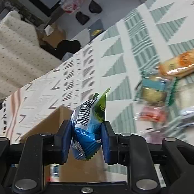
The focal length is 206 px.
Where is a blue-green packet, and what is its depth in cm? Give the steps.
Location: (89, 114)
Edges: (70, 120), (102, 124)
Size in the image = sqrt((102 - 70)**2 + (124 - 120)**2) = 32 px
Real size ~ 2.1 cm
Distance from the camera = focal length * real size / size in the image = 206 * 2.1 / 32 = 13.5 cm
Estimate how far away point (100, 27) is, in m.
1.787
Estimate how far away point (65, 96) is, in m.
0.619
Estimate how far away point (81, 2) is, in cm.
254.7
